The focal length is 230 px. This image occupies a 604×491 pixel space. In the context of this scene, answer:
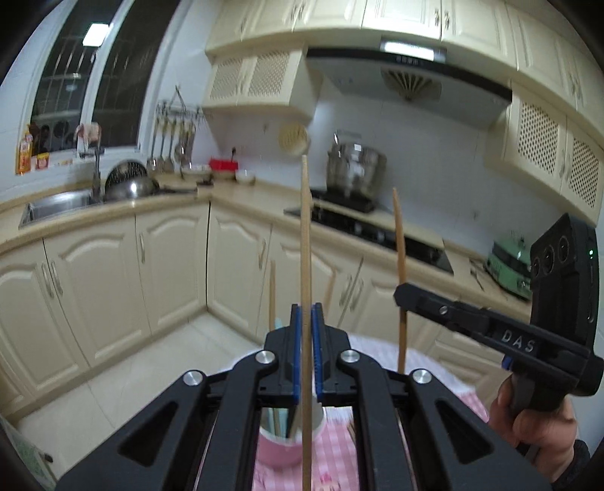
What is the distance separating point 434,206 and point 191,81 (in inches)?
69.48

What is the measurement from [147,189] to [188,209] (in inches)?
9.30

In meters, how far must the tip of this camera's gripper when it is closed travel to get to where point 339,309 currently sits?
0.839

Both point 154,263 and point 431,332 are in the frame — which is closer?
point 431,332

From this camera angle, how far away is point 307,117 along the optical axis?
129.9 centimetres

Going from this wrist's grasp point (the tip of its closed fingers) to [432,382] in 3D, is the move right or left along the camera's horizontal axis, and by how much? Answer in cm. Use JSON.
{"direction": "right", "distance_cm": 4.2}

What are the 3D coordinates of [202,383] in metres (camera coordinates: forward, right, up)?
(0.063, -0.034, -0.043)

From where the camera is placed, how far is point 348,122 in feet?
4.069

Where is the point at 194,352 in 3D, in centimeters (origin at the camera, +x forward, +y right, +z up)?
(109.1, -60.3, -54.8)

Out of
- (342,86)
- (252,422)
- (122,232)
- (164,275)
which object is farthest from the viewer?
(342,86)

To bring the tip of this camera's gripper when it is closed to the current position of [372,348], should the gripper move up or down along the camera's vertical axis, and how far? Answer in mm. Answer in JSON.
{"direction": "down", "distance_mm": 168}

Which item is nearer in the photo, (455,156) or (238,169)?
(455,156)

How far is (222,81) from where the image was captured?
1.190 metres

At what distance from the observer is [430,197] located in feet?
3.780

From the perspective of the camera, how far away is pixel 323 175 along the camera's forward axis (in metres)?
1.405

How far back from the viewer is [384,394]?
0.057 m

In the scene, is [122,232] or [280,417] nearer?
[280,417]

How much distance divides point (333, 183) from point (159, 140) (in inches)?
45.50

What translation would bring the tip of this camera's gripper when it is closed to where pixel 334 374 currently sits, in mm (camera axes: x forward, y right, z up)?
(-59, 10, -7)

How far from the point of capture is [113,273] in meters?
0.720

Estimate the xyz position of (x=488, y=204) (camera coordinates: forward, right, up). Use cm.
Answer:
(98.8, 104.0, 27.6)

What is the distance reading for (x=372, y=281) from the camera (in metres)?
0.838

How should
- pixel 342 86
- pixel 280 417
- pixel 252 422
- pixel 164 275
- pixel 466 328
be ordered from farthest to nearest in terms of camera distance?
1. pixel 342 86
2. pixel 164 275
3. pixel 280 417
4. pixel 466 328
5. pixel 252 422

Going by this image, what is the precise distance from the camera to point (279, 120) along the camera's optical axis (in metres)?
1.424

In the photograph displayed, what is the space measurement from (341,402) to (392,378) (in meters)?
0.020

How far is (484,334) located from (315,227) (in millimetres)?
835

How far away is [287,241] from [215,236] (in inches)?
17.37
